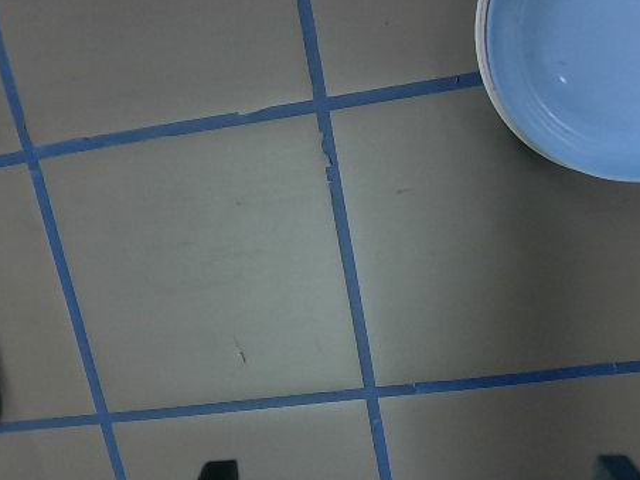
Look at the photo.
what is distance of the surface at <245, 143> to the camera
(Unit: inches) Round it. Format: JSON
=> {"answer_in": 20}
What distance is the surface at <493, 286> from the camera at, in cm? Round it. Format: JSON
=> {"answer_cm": 50}
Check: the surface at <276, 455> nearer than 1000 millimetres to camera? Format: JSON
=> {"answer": true}
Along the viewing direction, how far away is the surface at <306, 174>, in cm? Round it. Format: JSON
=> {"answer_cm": 51}
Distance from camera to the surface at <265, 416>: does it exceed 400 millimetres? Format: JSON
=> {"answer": true}
